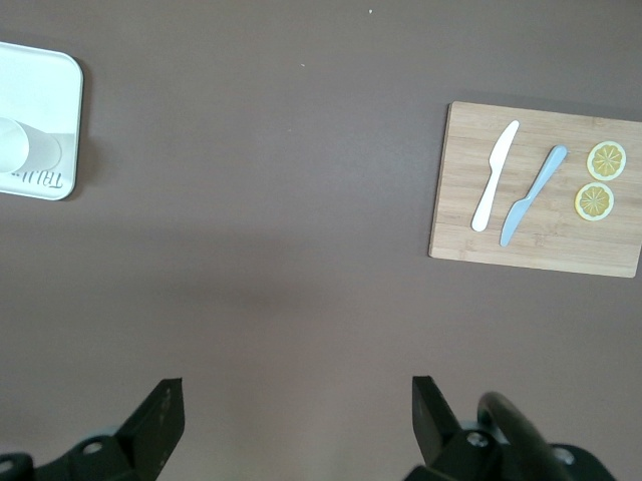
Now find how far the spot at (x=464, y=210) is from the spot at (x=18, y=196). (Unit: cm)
Close to 70.2 centimetres.
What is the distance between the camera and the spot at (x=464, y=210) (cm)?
Its depth is about 59.9 centimetres.
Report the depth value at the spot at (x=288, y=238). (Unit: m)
Approximately 0.617 metres.
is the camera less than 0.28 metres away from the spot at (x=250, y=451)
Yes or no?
No
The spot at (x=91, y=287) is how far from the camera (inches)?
It's roughly 24.7 inches from the lens.
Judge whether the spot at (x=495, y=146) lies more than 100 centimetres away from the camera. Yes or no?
No
